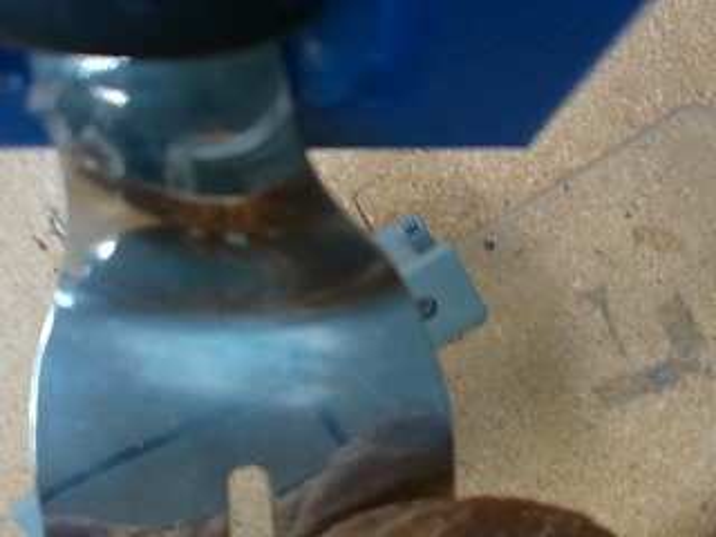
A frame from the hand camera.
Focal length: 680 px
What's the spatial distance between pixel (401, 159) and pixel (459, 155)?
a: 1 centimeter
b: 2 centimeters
b

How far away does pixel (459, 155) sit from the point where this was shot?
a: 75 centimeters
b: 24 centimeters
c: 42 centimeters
b

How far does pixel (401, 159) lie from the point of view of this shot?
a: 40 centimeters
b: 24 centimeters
b

